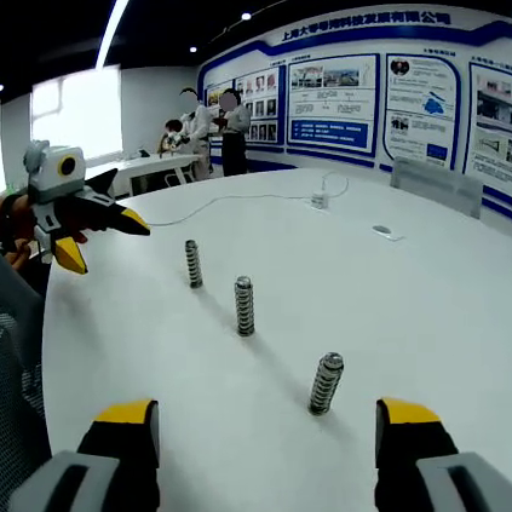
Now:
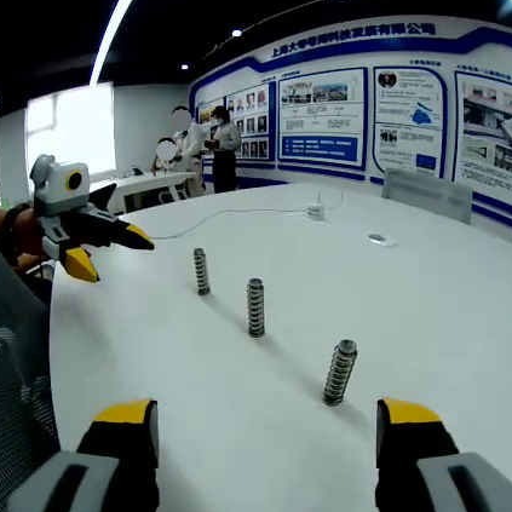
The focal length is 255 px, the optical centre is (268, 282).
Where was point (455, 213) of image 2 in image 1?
[465, 206]
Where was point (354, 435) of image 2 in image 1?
[339, 445]
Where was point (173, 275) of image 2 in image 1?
[167, 265]
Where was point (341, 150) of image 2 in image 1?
[351, 136]
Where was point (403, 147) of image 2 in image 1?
[414, 135]
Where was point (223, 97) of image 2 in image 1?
[232, 80]
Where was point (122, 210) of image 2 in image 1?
[129, 191]
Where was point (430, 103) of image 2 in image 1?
[443, 93]
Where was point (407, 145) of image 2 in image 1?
[418, 134]
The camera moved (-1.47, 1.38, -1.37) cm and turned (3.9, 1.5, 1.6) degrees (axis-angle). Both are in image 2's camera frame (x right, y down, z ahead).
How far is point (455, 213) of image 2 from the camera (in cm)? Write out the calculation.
In image 1: (465, 206)
Lens distortion: too large to triangulate
Depth ~ 85.6 cm
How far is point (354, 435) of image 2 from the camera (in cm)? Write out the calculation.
In image 1: (339, 445)
Lens distortion: too large to triangulate
Depth ~ 15.0 cm
